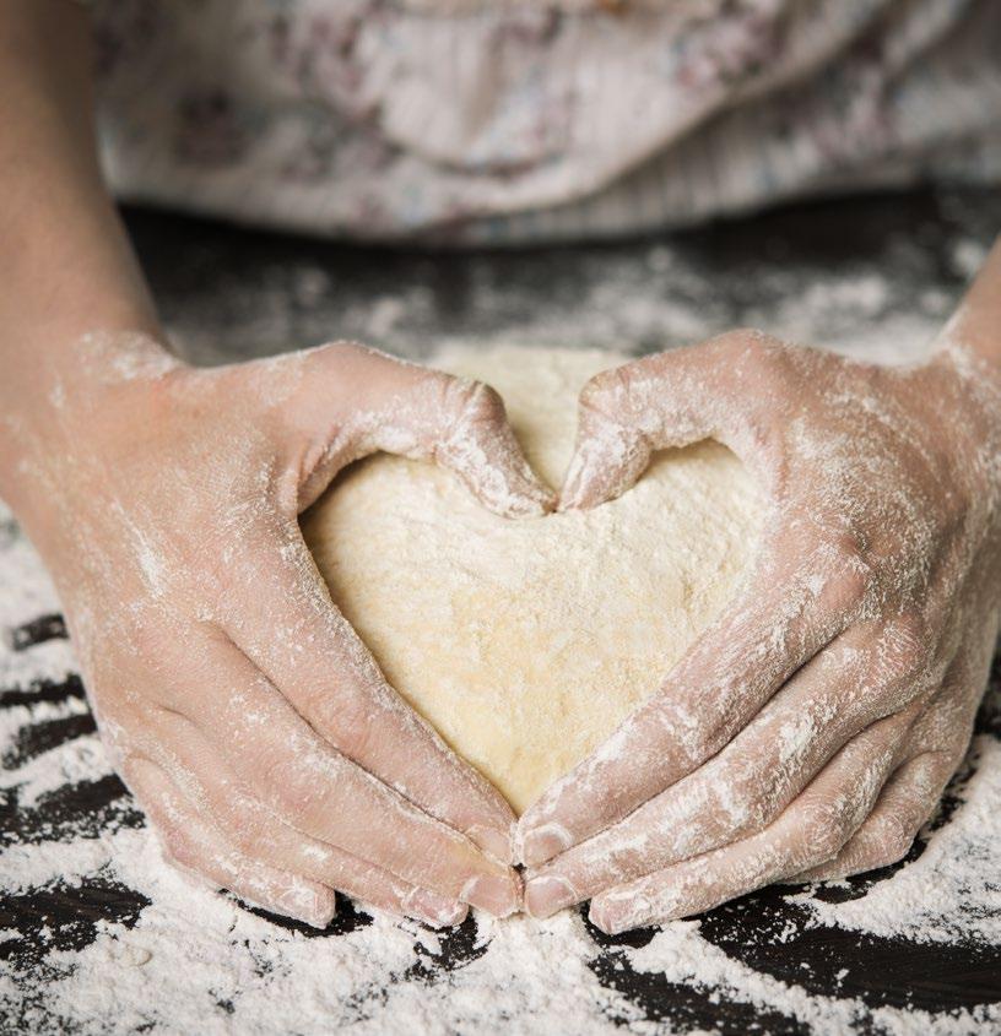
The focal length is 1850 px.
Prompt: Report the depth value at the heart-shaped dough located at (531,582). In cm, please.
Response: 37.1

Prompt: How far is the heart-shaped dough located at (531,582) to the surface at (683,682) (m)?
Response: 0.039

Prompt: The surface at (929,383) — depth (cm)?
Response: 39.4

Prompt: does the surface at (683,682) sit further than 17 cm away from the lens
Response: yes

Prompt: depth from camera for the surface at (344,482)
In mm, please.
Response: 392

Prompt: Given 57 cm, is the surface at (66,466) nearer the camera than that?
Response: yes

